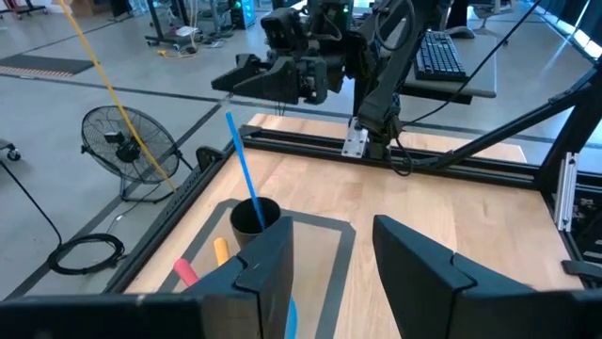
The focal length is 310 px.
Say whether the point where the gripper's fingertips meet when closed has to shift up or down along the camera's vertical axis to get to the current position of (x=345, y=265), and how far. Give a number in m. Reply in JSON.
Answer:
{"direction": "down", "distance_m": 0.142}

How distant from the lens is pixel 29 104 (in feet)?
9.980

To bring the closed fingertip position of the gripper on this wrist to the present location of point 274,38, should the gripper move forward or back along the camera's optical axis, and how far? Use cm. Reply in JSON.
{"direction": "forward", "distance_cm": 30.4}

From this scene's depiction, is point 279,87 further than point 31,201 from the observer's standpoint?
No

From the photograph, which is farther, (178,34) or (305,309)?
(178,34)

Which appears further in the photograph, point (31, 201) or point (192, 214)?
point (31, 201)

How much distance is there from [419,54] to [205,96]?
245.5 centimetres

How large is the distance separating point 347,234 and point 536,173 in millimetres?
449

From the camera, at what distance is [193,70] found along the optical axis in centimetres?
365.5

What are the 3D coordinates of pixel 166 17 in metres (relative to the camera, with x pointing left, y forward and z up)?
(2.187, 4.838, 2.487)

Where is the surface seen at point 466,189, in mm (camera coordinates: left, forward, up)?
(-359, 670, -37)

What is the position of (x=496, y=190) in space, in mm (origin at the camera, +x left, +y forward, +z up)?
(-424, 665, -39)

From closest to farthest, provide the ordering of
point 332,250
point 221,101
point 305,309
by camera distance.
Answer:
1. point 305,309
2. point 332,250
3. point 221,101

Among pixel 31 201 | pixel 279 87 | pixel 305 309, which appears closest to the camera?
pixel 279 87

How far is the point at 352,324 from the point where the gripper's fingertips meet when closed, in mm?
405

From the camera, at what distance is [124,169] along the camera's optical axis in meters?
1.851

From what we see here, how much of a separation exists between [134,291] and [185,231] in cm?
13.6

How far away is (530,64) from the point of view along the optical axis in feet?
11.417

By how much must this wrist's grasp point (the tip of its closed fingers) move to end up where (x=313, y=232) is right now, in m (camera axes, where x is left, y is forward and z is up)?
(-0.010, 0.480, -0.095)

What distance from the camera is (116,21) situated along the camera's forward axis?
5.473 m

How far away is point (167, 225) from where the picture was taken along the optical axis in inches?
23.36

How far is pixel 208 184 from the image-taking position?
70.4cm

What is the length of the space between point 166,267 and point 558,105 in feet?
2.508

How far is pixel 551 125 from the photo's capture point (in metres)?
2.411

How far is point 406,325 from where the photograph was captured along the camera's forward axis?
0.264 ft

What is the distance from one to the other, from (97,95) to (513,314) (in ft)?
12.823

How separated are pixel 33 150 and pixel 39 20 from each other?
4.826 metres
